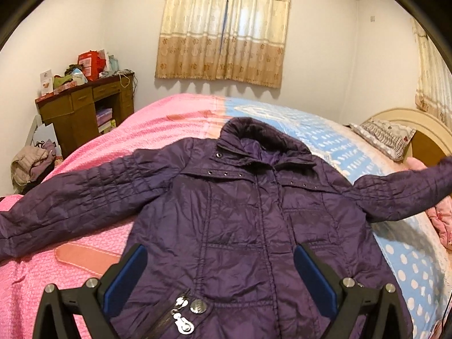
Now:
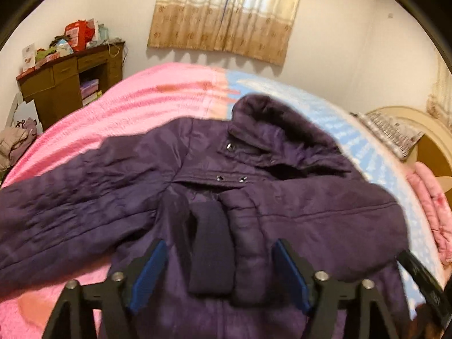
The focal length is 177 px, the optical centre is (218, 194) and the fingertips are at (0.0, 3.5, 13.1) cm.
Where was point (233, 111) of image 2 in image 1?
[221, 131]
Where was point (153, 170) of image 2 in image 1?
[167, 167]
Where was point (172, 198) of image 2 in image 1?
[179, 181]
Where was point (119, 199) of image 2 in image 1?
[146, 181]
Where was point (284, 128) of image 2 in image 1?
[260, 140]
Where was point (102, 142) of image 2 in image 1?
[133, 151]
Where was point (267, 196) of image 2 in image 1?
[241, 183]
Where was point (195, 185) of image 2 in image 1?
[193, 175]
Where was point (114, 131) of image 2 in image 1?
[138, 147]
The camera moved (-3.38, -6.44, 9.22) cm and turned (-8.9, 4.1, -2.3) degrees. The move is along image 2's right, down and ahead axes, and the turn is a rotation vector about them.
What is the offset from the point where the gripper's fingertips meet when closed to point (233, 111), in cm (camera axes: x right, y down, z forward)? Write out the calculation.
Match in image 1: (221, 131)
Lens distortion: small
With the camera's turn undone = (221, 131) rotated by (8.9, -4.1, 2.3) degrees = (211, 98)
Disparity in x = 211 - 233 = -22 px
Pixels from centre = 211 - 218 = -7 px
Depth = (focal length * move right - pixels from centre * move ahead) / disparity = (177 * (-3.38) - (-7) * 9.22) / (-22) = (-598.26 - (-64.54)) / (-22) = -533.72 / (-22) = 24.3 cm
Right of the camera: about 2.2 cm
Down from the camera: about -12.4 cm
Offset = (right, down, depth) - fingertips = (2.2, -12.4, 24.3) - (0.0, 3.5, 13.1) = (2.2, -15.9, 11.2) cm
Between the fingers? no
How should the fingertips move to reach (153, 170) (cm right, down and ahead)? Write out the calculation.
Match in image 1: (167, 167)
Lens distortion: small
With the camera's turn undone = (167, 167) rotated by (8.9, -4.1, 2.3) degrees = (152, 134)
Disparity in y = 134 - 170 = -36 px
Pixels from centre = 134 - 194 = -60 px
Depth = (focal length * move down - pixels from centre * move ahead) / disparity = (177 * (-6.44) - (-60) * 9.22) / (-36) = (-1139.88 - (-553.2)) / (-36) = -586.68 / (-36) = 16.3 cm
Right of the camera: about -6.3 cm
Down from the camera: about -2.4 cm
Offset = (right, down, depth) - fingertips = (-6.3, -2.4, 16.3) - (0.0, 3.5, 13.1) = (-6.3, -5.9, 3.2) cm
Between the fingers? no
